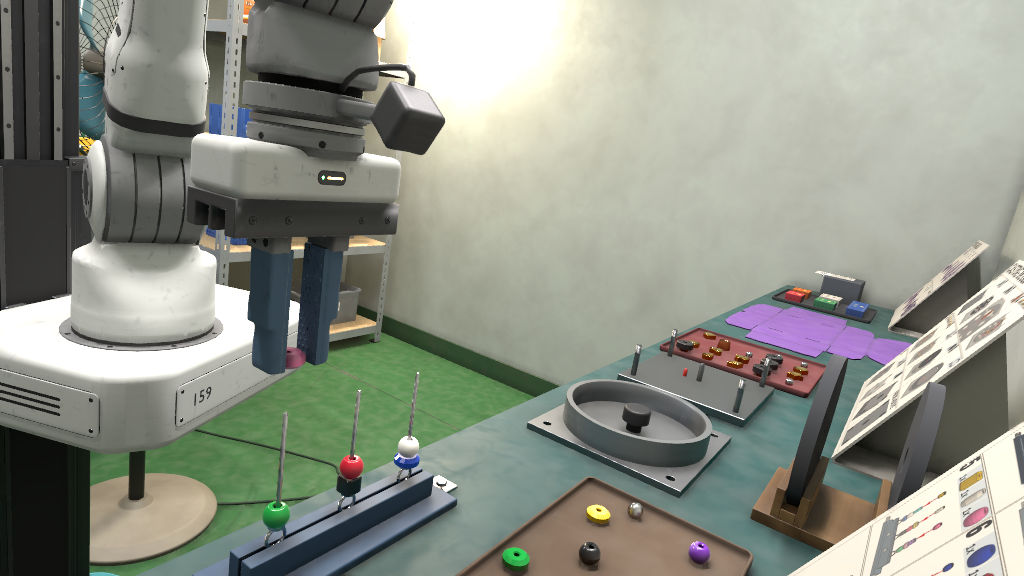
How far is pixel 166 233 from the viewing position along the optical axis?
66.7 cm

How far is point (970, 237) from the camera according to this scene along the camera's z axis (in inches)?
72.66

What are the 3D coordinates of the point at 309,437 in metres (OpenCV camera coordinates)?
(-0.710, 0.524, 2.130)

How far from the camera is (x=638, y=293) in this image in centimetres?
247.7

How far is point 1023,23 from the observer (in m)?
1.732

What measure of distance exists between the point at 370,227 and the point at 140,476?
1559 mm

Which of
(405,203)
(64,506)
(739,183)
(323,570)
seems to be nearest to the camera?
(323,570)

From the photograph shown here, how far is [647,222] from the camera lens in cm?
242.7

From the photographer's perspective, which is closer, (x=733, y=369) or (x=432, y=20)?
(x=733, y=369)

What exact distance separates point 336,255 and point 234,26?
2198 mm

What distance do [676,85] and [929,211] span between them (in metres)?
0.956

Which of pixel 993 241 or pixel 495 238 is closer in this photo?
pixel 993 241

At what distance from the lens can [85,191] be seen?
0.644m

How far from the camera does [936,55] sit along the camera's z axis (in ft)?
6.075

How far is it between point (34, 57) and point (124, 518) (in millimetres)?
1259

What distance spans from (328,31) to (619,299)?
2281mm

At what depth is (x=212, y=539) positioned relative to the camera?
1.558 metres

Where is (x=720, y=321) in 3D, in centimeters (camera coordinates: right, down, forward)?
(48.0, 7.7, 139.7)

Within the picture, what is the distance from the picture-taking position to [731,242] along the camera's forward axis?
2248 mm

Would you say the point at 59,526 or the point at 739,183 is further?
the point at 739,183

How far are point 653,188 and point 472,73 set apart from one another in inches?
41.88

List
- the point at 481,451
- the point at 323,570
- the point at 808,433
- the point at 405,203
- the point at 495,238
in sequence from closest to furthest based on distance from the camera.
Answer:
the point at 323,570
the point at 808,433
the point at 481,451
the point at 495,238
the point at 405,203

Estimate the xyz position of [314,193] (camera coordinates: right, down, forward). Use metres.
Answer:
(-0.108, -0.052, 0.331)
